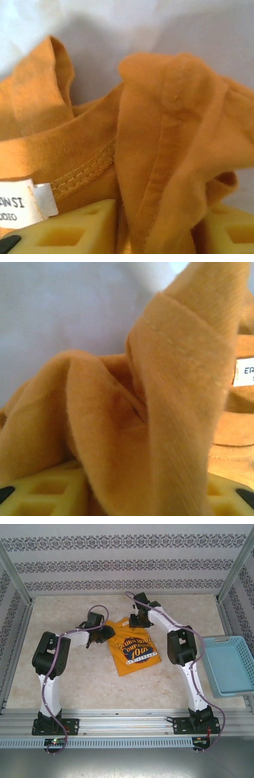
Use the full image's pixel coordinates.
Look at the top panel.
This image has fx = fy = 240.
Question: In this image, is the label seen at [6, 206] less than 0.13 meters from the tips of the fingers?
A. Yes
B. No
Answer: A

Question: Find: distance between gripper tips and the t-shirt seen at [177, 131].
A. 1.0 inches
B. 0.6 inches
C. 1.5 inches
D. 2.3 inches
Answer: C

